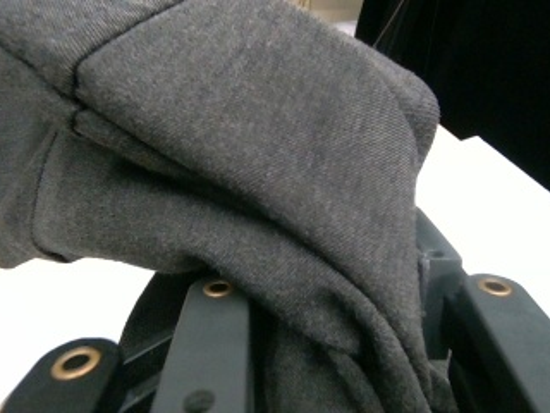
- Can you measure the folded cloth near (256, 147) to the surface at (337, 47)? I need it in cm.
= 3
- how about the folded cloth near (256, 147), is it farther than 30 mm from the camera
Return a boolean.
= true
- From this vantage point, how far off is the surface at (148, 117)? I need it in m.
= 0.07
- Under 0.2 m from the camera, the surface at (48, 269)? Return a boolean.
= false
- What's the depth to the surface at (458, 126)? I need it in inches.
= 55
